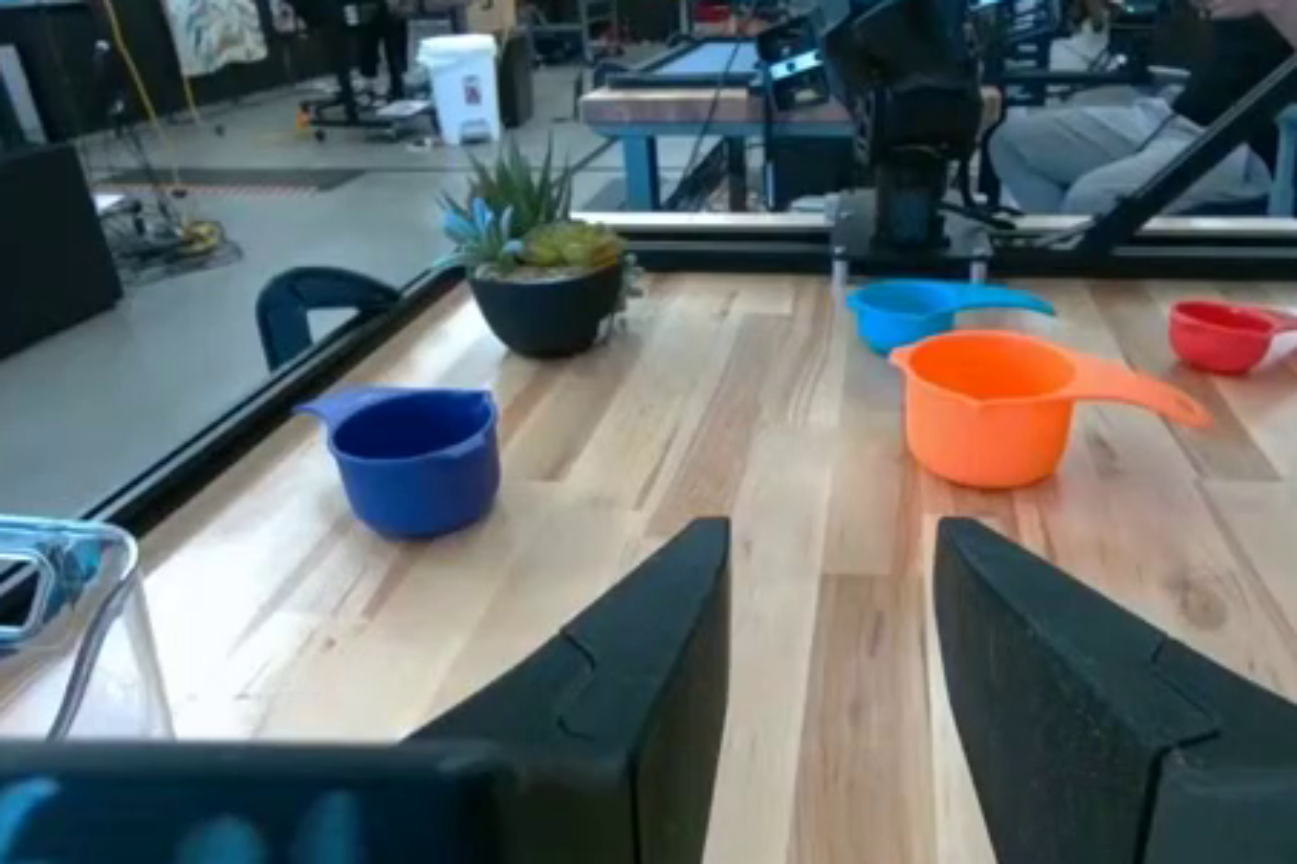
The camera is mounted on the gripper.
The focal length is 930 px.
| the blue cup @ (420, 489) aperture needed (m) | 0.069 |
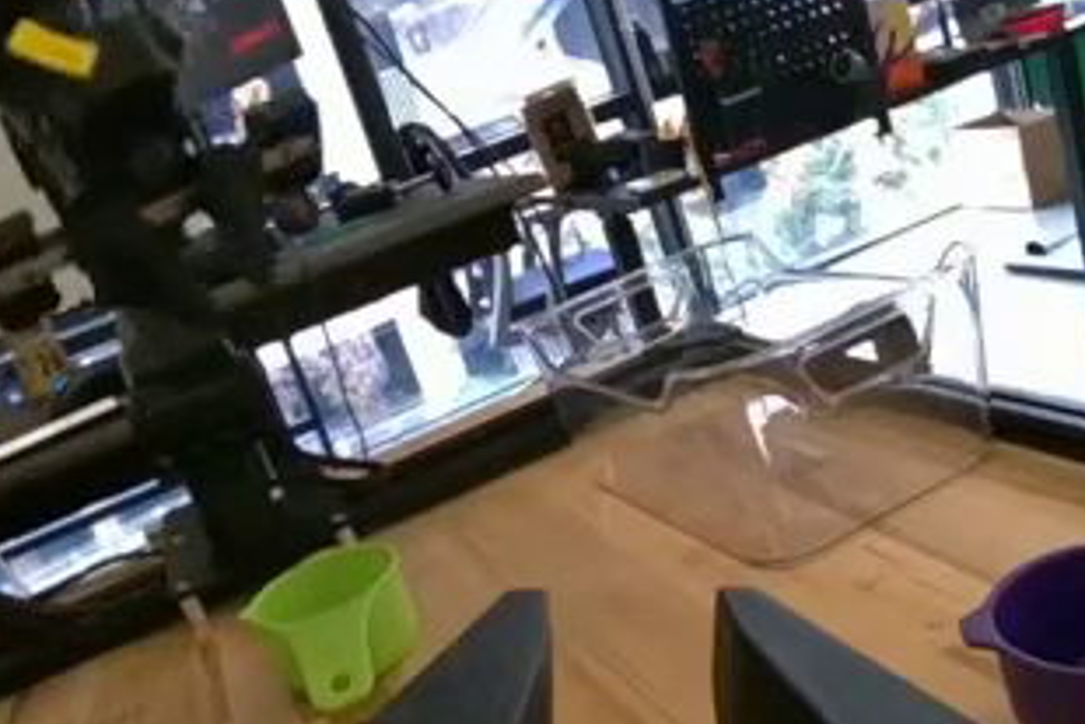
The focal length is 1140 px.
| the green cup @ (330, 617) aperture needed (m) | 0.070 |
